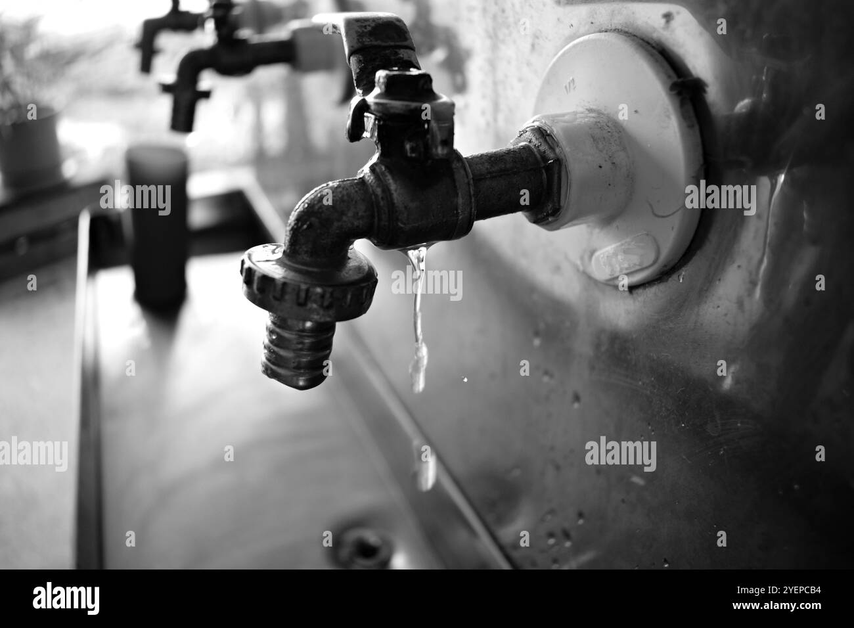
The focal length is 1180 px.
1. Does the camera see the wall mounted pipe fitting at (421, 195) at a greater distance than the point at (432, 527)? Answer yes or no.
no
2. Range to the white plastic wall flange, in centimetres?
32.8
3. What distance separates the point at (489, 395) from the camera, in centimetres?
43.8
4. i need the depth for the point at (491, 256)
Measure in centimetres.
42.0
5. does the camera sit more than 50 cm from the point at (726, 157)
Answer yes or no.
no
